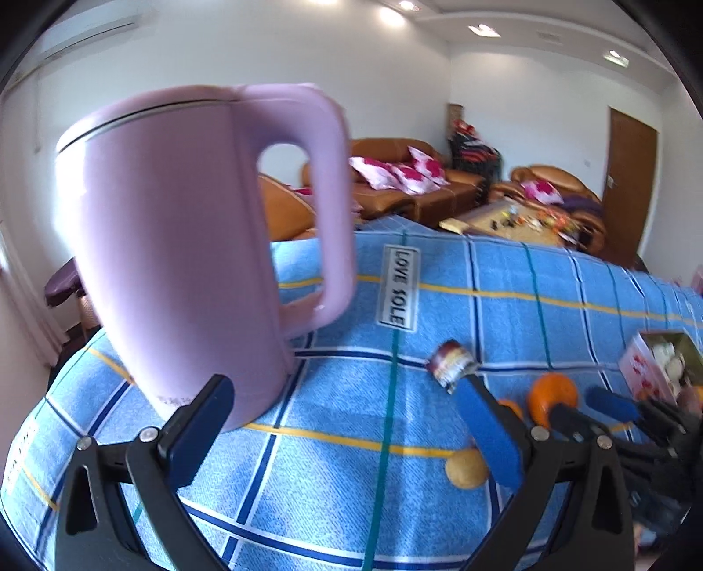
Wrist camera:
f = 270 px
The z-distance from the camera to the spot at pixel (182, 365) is 12.9cm.
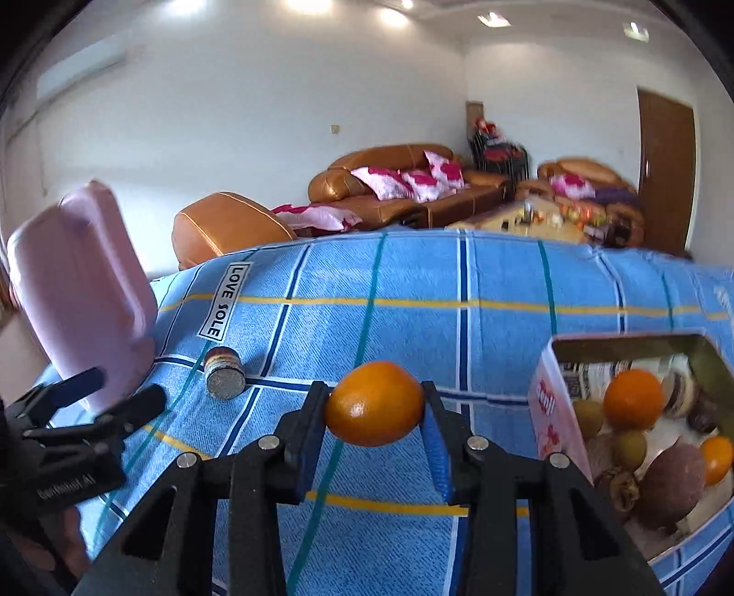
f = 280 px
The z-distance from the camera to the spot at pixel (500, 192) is 258.6cm.
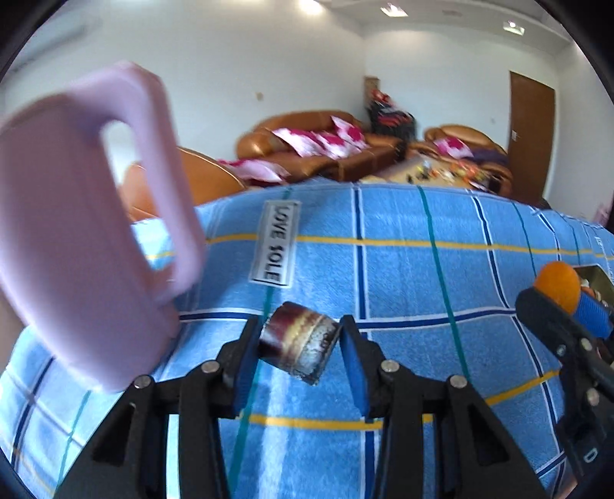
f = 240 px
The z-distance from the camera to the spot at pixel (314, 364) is 9.1cm.
